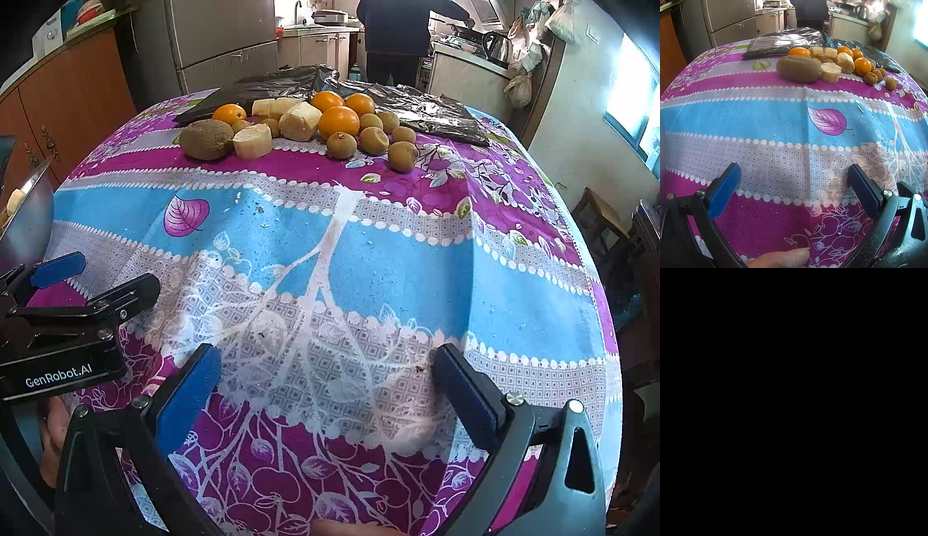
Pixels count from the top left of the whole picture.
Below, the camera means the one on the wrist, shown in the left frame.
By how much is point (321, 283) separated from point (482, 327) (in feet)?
0.290

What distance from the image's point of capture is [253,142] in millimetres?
190

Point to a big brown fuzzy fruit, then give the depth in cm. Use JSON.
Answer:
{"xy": [207, 139], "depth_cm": 18.3}

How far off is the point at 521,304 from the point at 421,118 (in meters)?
0.244

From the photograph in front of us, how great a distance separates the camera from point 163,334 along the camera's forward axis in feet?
0.317

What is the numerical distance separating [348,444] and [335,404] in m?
0.019

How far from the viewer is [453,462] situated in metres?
0.078

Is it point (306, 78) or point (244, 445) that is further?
point (306, 78)

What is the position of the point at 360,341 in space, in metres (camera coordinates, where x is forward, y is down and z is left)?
(0.115, 0.031, -0.015)

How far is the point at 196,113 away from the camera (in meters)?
0.262

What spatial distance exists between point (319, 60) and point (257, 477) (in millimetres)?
1993

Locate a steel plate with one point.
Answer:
(28, 218)

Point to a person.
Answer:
(401, 30)

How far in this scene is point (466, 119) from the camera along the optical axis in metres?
0.260

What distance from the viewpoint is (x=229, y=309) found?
4.68 inches

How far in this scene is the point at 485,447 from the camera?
0.055m

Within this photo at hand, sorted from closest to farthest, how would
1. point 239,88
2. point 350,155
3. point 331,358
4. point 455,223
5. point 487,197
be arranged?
point 331,358
point 455,223
point 487,197
point 350,155
point 239,88

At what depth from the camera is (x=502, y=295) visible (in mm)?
126

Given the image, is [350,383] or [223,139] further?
[223,139]

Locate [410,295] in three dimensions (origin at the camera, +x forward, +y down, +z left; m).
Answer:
(0.128, 0.011, -0.042)
